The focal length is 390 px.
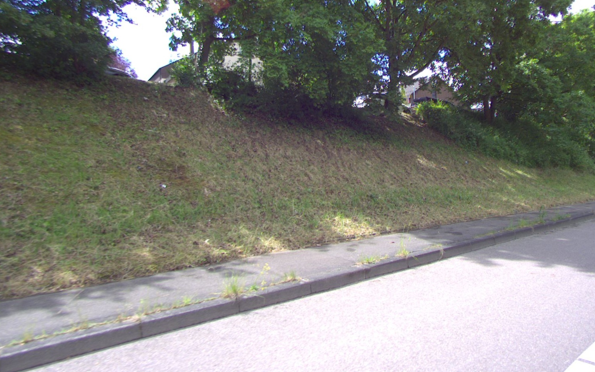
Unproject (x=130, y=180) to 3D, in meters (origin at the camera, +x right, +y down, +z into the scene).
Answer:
(-3.17, -0.10, 7.49)

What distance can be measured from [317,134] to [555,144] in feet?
58.3

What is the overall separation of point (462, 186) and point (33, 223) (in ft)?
41.1

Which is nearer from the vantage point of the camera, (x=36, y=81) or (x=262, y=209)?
(x=262, y=209)

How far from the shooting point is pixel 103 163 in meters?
7.75

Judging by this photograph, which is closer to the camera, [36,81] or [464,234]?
[464,234]

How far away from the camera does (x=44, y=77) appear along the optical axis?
1025cm

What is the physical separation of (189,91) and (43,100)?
4.31m

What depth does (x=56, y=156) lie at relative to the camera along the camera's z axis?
7.45 meters

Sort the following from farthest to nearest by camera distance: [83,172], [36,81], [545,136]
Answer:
1. [545,136]
2. [36,81]
3. [83,172]

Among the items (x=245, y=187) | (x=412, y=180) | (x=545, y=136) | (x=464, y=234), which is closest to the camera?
(x=464, y=234)

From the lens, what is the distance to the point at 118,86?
11.5 metres

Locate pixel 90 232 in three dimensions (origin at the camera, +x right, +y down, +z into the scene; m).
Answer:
(-2.97, 0.63, 5.71)

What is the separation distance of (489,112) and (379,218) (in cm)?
1972

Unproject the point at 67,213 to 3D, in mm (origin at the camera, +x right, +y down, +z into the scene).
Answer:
(-3515, 406, 6064)

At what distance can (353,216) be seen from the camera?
29.2ft

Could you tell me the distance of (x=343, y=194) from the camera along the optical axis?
993 centimetres

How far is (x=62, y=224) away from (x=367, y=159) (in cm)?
934

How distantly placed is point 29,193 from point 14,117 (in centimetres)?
290

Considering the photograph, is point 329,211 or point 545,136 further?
point 545,136

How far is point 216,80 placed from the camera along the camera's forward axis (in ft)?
42.5

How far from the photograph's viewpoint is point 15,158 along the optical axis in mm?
6984

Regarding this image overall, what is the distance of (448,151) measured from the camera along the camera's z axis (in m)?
17.4
